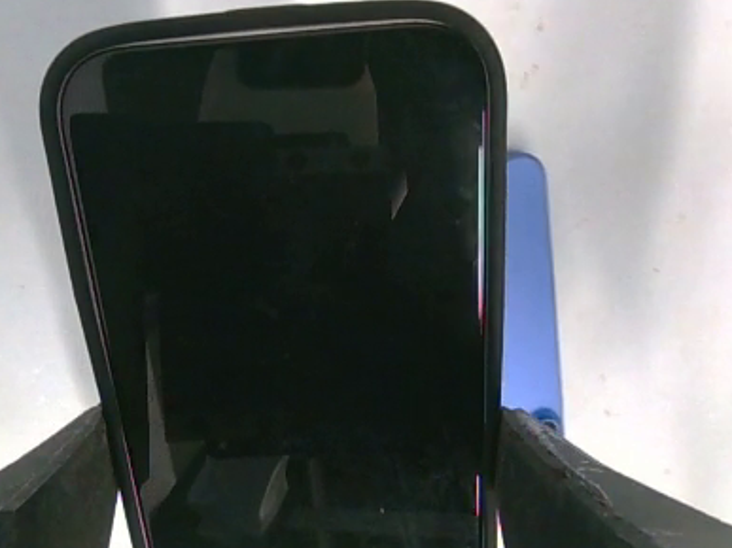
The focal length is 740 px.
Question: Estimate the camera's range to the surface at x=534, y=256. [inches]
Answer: 10.5 inches

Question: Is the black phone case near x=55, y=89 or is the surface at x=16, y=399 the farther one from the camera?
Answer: The surface at x=16, y=399

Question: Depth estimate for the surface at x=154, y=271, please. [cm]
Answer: 12.9 centimeters

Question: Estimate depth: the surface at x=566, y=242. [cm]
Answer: 28.1 centimeters

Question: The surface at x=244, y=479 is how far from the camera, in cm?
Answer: 14.2 centimeters

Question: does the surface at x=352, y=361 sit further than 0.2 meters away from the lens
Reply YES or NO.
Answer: NO

